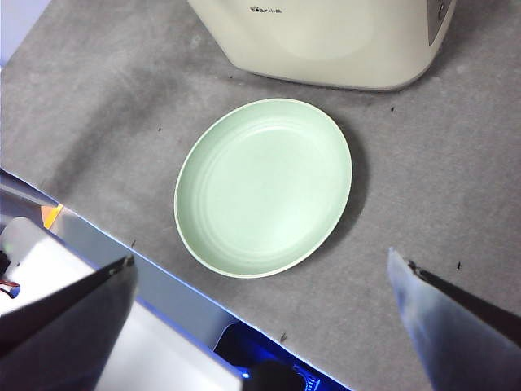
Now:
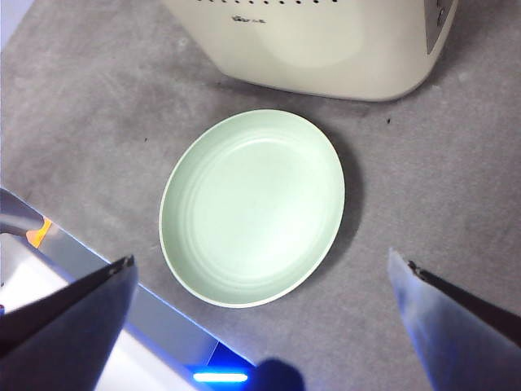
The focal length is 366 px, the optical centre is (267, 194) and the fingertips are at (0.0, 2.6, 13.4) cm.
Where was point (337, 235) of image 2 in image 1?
[343, 213]
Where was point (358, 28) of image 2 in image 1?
[369, 19]
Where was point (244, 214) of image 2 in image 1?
[255, 196]
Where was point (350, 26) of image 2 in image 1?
[362, 17]
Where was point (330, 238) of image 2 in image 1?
[336, 216]
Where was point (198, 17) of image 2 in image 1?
[220, 9]
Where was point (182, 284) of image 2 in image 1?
[196, 258]
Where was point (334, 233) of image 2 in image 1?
[340, 212]
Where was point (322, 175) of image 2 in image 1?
[330, 159]
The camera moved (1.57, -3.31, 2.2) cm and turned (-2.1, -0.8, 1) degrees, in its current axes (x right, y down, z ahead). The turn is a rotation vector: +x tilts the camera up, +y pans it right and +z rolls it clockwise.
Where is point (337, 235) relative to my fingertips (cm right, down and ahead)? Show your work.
Match in image 1: (343, 213)
Lens distortion: small
With the camera's turn undone = (343, 213) rotated by (2.1, 0.8, -1) degrees = (348, 198)
Parallax in y = 198 − 235 = -37 px
Pixels from centre = 198 − 194 = 4 px
Depth = (focal length × move down − pixels from centre × move ahead) / parallax = (366 × (-3.31) − 4 × 2.2) / (-37) = (-1211.46 − 8.8) / (-37) = -1220.26 / (-37) = 33.0 cm
Right of the camera = (x − centre x) × depth / focal length = (337 − 267) × 33.0 / 366 = 6.3 cm
Down from the camera = (y − centre y) × depth / focal length = (235 − 194) × 33.0 / 366 = 3.7 cm
From the fingertips = (right, down, depth) − fingertips = (6.3, 3.7, 33.0) − (0.0, 2.6, 13.4) = (6.3, 1.1, 19.6) cm
Between the fingers? no
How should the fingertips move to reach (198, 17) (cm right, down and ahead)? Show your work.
Match in image 1: (220, 9)
Lens distortion: small
With the camera's turn undone = (220, 9) rotated by (2.1, 0.8, -1) degrees = (221, -7)
Parallax in y = -7 − 17 = -24 px
Pixels from centre = -7 − 194 = -201 px
Depth = (focal length × move down − pixels from centre × move ahead) / parallax = (366 × (-3.31) − (-201) × 2.2) / (-24) = (-1211.46 − (-442.2)) / (-24) = -769.26 / (-24) = 32.1 cm
Right of the camera ≈ -6.0 cm
Down from the camera ≈ -15.3 cm
From the fingertips = (right, down, depth) − fingertips = (-6.0, -15.3, 32.1) − (0.0, 2.6, 13.4) = (-6.0, -17.9, 18.7) cm
Between the fingers? no
